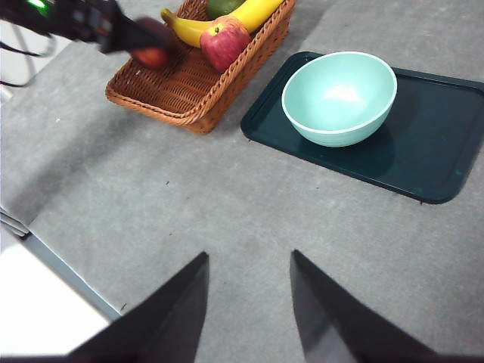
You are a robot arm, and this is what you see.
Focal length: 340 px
The real-world width of the teal bowl located at (x=338, y=97) is close to 12.0 centimeters.
The distance between the camera and the dark tray located at (x=419, y=156) comes out to 36.0 centimeters.
The 3D distance between the teal bowl located at (x=338, y=97) and the dark tray located at (x=419, y=156) comes to 12.0 centimeters.
